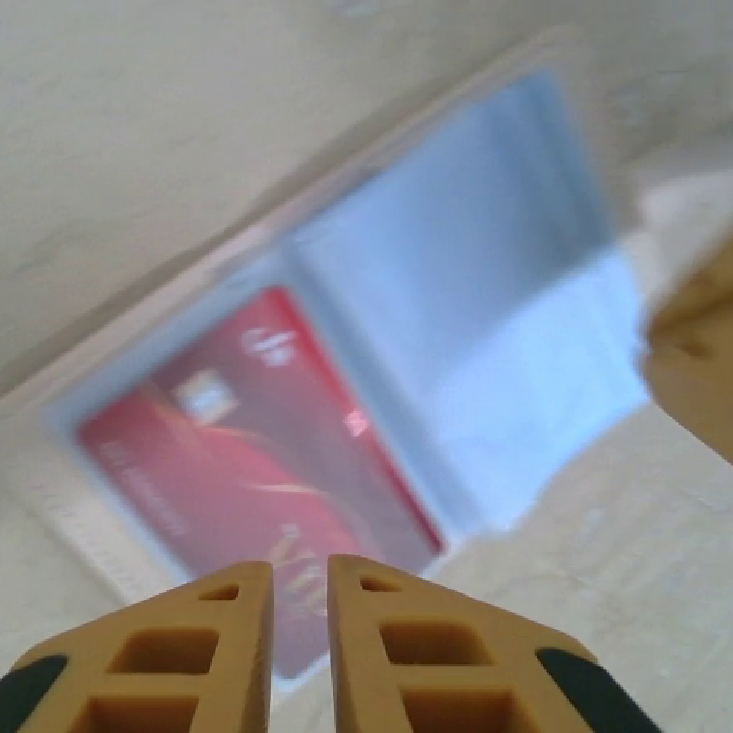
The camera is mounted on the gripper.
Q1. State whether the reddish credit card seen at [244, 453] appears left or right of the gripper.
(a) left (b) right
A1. (a)

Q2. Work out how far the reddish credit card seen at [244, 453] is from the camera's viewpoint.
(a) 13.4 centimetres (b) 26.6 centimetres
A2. (a)

